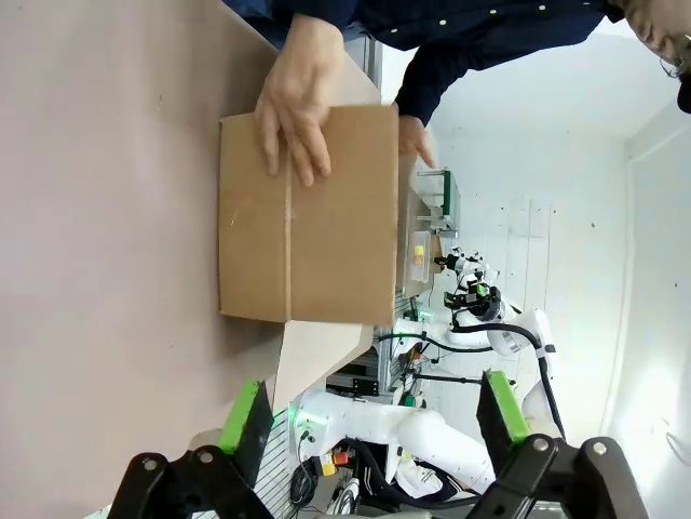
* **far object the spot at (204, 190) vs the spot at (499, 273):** the spot at (499, 273)
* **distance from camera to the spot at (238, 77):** 0.479 m
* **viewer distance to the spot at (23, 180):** 0.227 m
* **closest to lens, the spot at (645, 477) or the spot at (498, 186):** the spot at (645, 477)
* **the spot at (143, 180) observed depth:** 0.353 m
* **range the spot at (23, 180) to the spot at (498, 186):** 3.457 m
